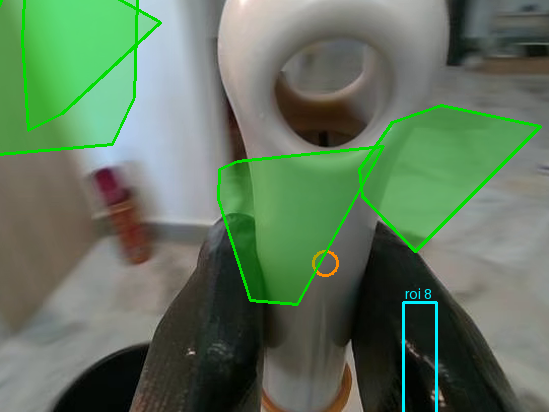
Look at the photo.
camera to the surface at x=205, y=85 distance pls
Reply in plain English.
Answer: I'd estimate 1.039 m.
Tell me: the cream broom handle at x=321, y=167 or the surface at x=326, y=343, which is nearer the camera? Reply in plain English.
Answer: The cream broom handle at x=321, y=167.
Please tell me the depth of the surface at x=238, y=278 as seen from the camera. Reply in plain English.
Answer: Roughly 0.068 m from the viewpoint.
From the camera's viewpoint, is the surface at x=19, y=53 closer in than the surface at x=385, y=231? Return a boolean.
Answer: false
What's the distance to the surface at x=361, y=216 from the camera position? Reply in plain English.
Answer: Its depth is about 0.066 m.
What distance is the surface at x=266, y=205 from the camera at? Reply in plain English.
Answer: The surface at x=266, y=205 sits about 0.067 m away.
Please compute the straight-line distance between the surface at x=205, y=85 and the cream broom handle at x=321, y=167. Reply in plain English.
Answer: Just about 1.040 m.
